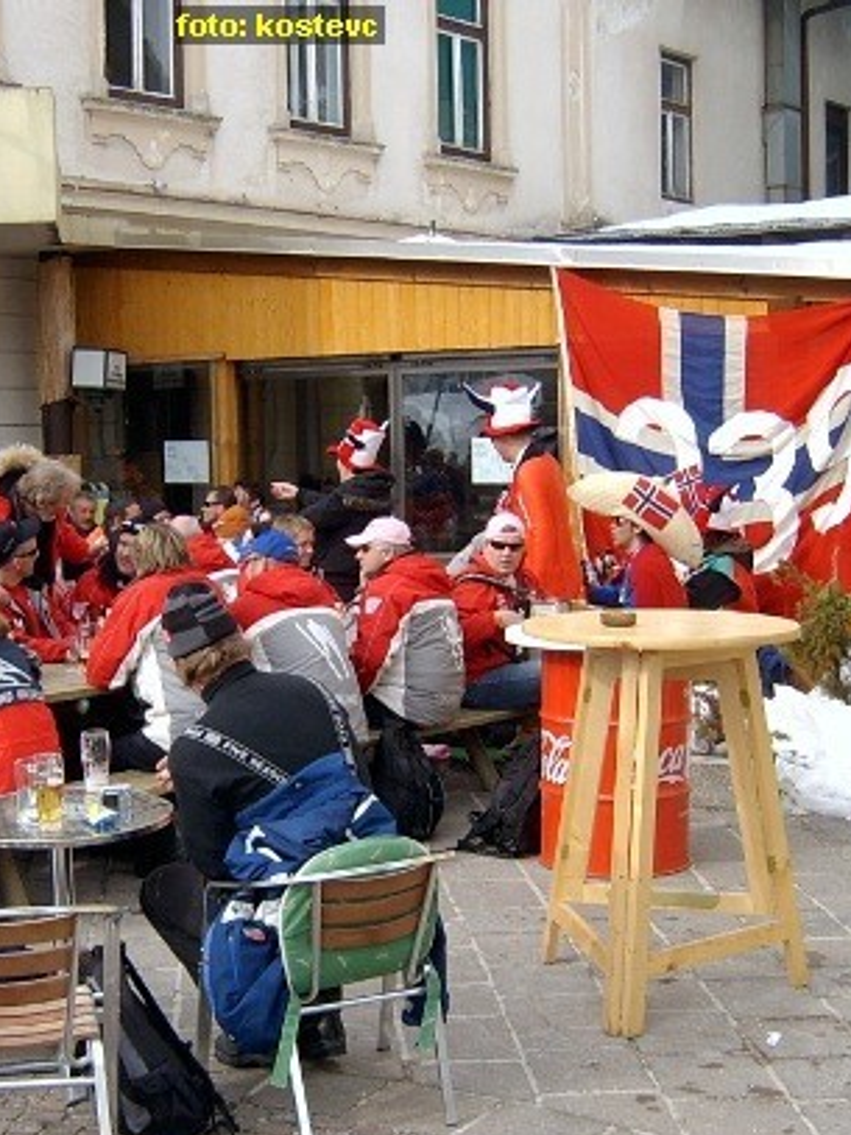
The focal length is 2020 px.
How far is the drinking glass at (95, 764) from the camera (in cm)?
631.8
